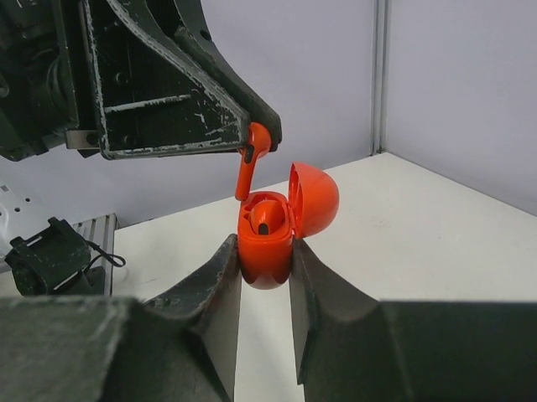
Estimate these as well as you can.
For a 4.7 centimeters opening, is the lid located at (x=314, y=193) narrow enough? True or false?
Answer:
true
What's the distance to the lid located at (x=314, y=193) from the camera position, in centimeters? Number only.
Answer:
11.4
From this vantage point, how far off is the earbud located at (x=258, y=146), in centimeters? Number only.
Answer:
13.1
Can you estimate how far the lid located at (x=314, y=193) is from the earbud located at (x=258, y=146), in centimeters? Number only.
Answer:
3.2
